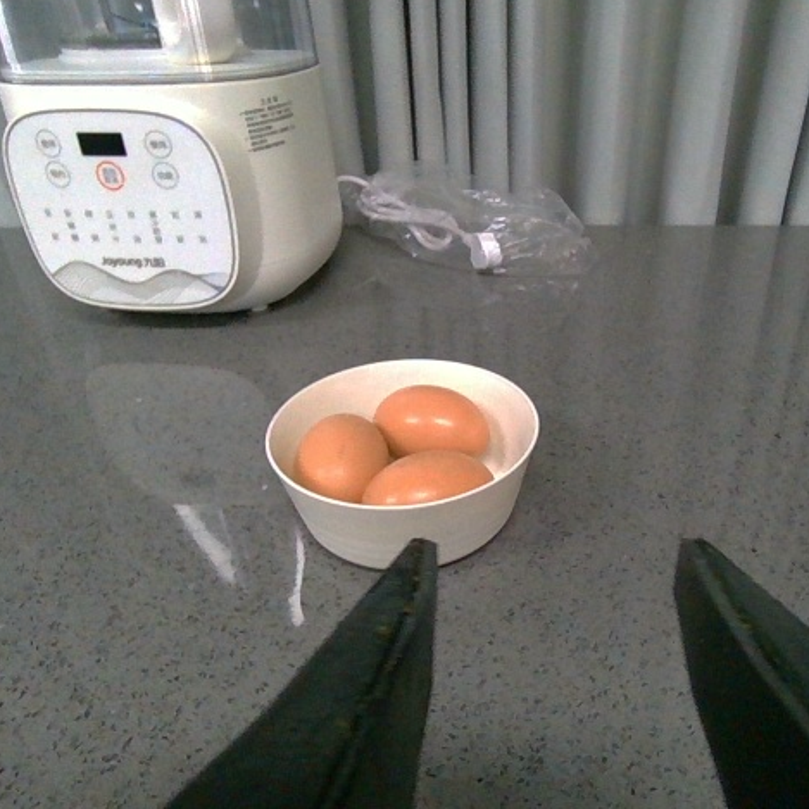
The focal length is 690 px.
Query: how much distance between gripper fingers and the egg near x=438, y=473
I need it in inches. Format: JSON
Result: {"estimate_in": 6.9}
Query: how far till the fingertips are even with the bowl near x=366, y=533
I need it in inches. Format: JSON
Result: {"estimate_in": 5.0}
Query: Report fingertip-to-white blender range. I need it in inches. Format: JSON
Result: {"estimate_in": 16.7}
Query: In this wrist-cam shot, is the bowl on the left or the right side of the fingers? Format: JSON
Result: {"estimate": "left"}
